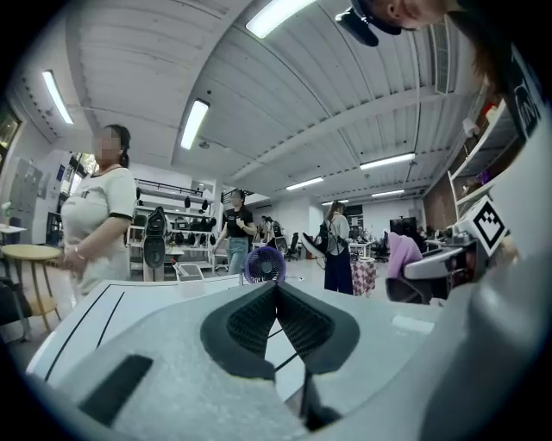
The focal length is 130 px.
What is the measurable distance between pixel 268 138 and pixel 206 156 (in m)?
1.695

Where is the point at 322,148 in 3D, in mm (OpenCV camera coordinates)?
(1036, -1532, 2652)

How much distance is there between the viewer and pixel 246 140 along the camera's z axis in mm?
2457

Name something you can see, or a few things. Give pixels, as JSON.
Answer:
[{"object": "person", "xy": [96, 219]}]

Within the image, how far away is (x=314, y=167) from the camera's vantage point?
3498 millimetres

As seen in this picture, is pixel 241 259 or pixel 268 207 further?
pixel 268 207

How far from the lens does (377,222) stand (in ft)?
15.866

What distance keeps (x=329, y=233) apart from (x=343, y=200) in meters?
4.232

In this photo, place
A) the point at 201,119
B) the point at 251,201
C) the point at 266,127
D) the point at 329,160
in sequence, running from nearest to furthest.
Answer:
the point at 201,119 < the point at 266,127 < the point at 329,160 < the point at 251,201

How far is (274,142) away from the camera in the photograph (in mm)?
2540

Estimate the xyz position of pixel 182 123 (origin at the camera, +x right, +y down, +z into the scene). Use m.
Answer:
(-1.586, -1.576, 1.635)

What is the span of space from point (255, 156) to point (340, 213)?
93.71 inches

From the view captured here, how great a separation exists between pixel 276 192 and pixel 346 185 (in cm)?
274.1

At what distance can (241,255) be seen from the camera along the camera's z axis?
1572 mm

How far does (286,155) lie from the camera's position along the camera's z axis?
299.6 centimetres

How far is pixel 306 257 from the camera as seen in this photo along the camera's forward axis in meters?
5.334

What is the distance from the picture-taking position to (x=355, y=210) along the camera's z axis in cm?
534.1

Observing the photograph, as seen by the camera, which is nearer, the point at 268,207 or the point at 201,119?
the point at 201,119
